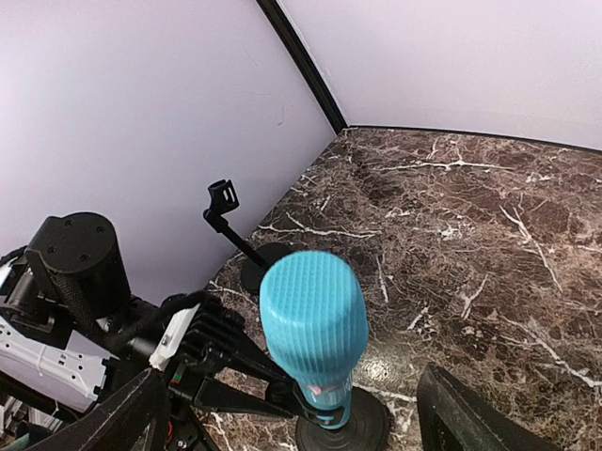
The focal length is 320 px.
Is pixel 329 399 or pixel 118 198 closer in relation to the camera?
pixel 329 399

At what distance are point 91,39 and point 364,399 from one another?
722 millimetres

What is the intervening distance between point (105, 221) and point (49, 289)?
7.5 cm

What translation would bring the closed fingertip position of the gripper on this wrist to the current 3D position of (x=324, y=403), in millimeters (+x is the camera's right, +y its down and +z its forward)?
(19, 54, 79)

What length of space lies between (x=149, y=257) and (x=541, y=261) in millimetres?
684

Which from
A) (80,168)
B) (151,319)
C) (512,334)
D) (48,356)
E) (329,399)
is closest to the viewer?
(329,399)

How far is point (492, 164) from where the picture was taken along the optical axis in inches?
18.81

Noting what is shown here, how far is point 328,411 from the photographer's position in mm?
187

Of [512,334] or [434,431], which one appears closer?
[434,431]

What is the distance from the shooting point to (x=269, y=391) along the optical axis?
22.6cm

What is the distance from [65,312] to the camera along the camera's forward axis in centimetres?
22.0

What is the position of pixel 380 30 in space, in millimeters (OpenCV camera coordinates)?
(174, -386, 538)

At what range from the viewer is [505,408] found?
0.833 feet

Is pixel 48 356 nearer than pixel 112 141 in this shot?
Yes

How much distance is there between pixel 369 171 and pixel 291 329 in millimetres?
575

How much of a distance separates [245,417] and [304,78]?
751 millimetres

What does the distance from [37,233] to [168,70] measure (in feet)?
1.624

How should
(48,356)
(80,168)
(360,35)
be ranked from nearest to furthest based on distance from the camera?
(48,356) < (80,168) < (360,35)

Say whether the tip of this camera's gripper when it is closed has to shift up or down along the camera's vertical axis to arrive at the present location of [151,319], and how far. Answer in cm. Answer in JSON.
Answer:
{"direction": "down", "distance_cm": 2.0}

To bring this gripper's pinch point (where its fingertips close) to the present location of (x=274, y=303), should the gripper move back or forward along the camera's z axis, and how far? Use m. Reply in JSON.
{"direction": "forward", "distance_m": 0.019}

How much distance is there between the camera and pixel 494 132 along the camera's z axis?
1.761 feet

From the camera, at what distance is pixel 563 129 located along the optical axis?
0.411 meters

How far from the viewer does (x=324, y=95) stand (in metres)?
0.784

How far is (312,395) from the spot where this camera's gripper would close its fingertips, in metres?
0.076

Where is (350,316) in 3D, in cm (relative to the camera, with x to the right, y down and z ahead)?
(2.1, 3.2, 11.0)

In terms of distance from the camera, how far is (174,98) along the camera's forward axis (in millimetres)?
581

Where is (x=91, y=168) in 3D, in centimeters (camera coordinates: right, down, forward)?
(-37.0, -10.7, 51.1)
